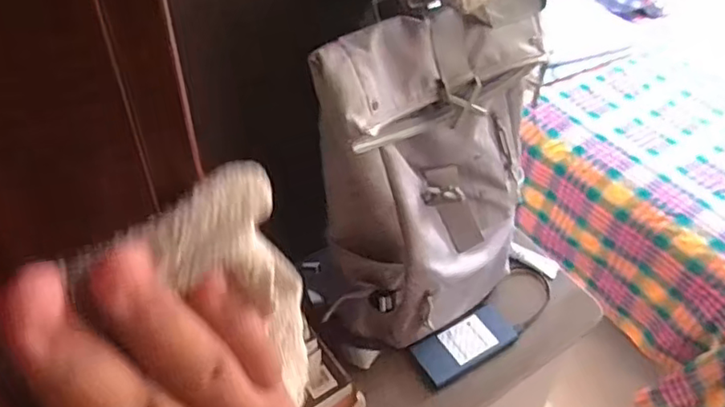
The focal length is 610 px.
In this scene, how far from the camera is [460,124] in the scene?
71.3 centimetres

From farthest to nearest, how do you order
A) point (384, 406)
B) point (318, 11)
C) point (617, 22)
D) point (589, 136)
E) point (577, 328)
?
point (617, 22), point (589, 136), point (577, 328), point (384, 406), point (318, 11)

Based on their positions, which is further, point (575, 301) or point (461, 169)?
point (575, 301)

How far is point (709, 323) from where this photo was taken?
153.8 centimetres

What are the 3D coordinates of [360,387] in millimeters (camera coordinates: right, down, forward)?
(-2, 258, 865)

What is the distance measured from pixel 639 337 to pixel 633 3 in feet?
5.00

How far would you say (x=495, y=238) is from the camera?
0.88 m

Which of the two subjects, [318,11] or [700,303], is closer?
[318,11]

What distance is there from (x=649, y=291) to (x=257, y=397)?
66.59 inches

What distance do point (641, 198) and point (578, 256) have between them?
273mm

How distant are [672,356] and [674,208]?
0.42 meters

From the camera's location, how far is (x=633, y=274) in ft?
5.62

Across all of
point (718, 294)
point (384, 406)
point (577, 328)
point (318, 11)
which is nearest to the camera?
point (318, 11)

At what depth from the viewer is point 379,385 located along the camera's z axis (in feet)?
2.83

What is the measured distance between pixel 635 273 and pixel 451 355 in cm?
104.9

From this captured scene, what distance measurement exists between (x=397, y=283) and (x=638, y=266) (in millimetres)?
1155

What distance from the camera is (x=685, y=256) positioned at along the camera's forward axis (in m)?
1.54

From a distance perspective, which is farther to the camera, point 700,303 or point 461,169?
point 700,303

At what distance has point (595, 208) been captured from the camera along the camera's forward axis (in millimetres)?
1732

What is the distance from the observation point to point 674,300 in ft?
5.28

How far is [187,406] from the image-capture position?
7.37 inches

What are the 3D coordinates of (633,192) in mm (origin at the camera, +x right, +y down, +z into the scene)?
(771, -32, 1706)

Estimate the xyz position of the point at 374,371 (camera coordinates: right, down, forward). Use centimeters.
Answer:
(1.7, 23.8, 87.1)
